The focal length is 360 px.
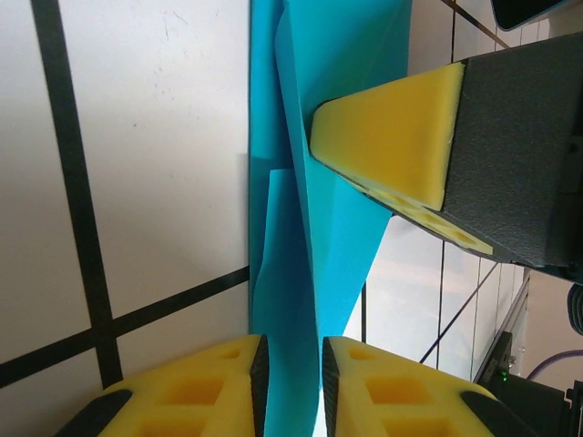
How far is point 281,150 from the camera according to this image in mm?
98

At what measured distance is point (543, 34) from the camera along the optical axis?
1.400ft

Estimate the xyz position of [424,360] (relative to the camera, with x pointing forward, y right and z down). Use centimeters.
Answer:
(21.9, 8.2, 8.6)

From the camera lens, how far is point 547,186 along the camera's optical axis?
8.8cm

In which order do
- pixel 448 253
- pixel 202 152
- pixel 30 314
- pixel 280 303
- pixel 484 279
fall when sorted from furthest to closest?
pixel 484 279, pixel 448 253, pixel 280 303, pixel 202 152, pixel 30 314

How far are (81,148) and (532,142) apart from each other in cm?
9.8

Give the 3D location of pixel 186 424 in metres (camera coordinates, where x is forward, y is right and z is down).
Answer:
(0.058, -0.017, 0.033)

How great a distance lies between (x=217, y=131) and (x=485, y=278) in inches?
12.82

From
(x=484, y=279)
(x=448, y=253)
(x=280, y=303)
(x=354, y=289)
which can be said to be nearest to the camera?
(x=280, y=303)

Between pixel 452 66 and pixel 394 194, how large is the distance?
0.033m

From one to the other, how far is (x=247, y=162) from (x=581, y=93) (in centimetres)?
8.3

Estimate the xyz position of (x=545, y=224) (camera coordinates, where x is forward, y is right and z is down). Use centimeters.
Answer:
(8.9, 6.4, 0.1)

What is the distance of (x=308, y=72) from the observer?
0.338 feet

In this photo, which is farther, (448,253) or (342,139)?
(448,253)

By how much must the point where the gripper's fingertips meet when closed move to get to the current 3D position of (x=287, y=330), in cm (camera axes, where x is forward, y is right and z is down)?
(1.1, -0.2, -0.2)

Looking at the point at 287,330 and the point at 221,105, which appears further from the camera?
the point at 287,330

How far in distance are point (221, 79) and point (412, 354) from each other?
0.594 feet

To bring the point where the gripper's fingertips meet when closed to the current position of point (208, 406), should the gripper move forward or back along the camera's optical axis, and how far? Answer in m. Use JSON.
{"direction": "back", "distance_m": 0.034}

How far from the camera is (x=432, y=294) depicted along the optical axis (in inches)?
8.55

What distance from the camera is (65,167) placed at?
6.1 centimetres

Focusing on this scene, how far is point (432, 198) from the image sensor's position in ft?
0.280

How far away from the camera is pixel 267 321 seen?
0.330ft

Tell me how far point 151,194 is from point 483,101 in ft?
0.255

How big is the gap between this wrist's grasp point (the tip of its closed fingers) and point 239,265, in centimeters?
2.7

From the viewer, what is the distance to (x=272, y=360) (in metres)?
0.102

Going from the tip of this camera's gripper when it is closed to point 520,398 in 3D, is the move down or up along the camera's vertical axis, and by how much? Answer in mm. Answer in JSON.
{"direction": "down", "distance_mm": 143}

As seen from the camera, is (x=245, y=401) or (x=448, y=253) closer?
(x=245, y=401)
